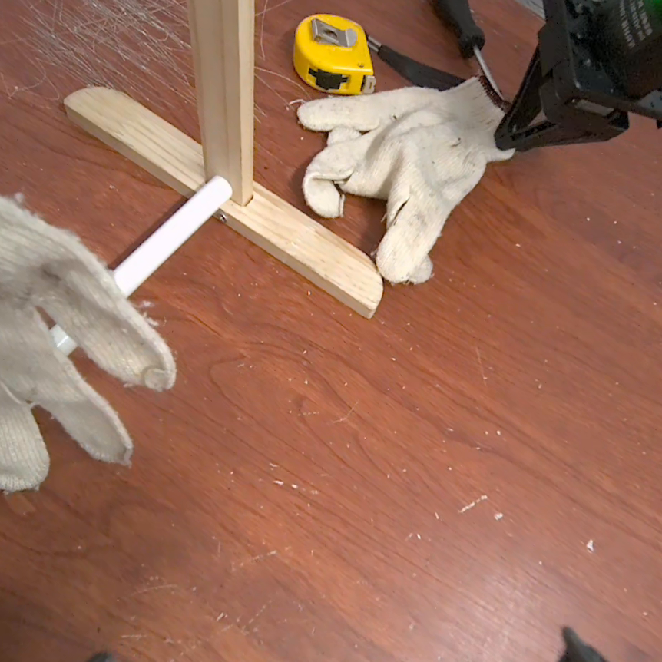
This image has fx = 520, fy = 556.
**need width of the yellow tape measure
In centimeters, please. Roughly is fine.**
around 6 cm

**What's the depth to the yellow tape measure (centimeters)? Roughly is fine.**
around 37 cm

